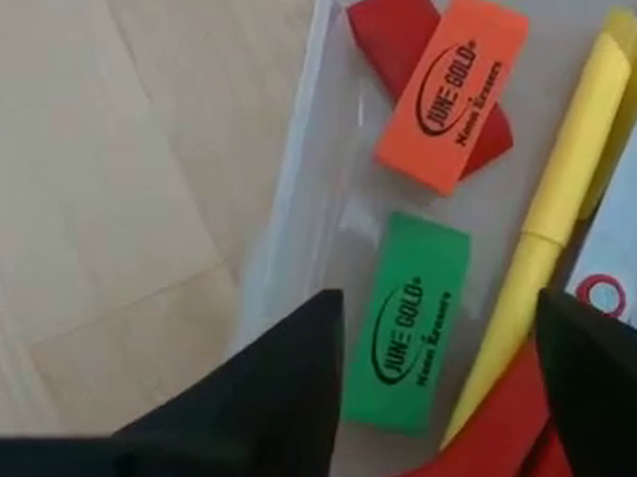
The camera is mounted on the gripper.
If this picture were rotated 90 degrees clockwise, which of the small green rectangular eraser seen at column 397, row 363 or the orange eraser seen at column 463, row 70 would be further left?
The small green rectangular eraser.
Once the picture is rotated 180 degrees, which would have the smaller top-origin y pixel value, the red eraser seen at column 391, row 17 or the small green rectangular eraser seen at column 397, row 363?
The small green rectangular eraser.
